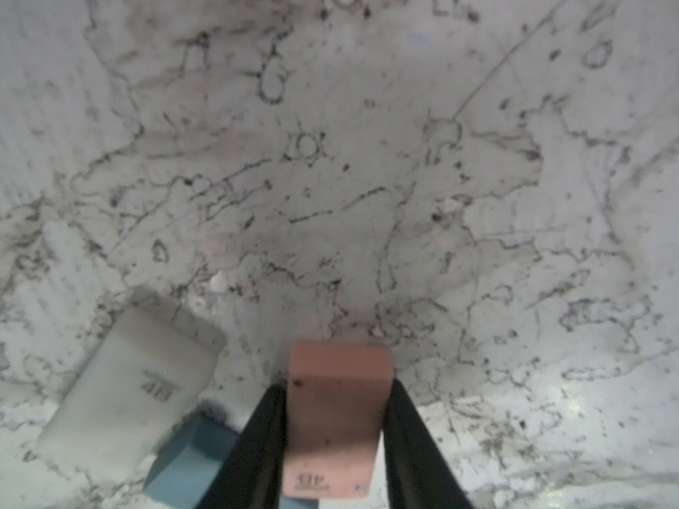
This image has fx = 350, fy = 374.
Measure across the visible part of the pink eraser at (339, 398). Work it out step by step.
True span ≈ 4.3 cm
Edge pixels: (334, 497), (343, 343)
Apparent span = √((343 - 334)² + (497 - 343)²) = 154 px
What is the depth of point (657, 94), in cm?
7.0
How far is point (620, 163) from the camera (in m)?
0.075
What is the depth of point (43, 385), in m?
0.095
